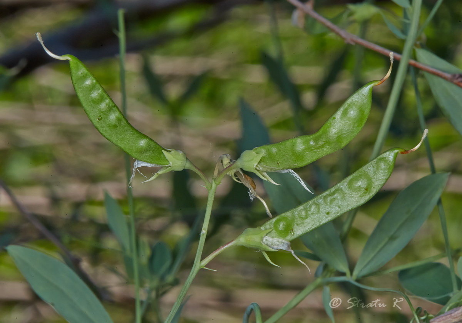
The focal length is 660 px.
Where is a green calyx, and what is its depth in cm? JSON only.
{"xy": [171, 166], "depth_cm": 10.7}
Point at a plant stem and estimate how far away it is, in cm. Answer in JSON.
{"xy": [434, 171], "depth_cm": 13.5}
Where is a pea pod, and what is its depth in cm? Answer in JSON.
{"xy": [322, 205], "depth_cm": 10.7}
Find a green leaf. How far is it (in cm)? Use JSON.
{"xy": [293, 197], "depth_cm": 13.0}
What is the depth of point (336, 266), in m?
0.126
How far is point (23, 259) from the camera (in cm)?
12.2
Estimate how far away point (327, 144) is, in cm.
10.7
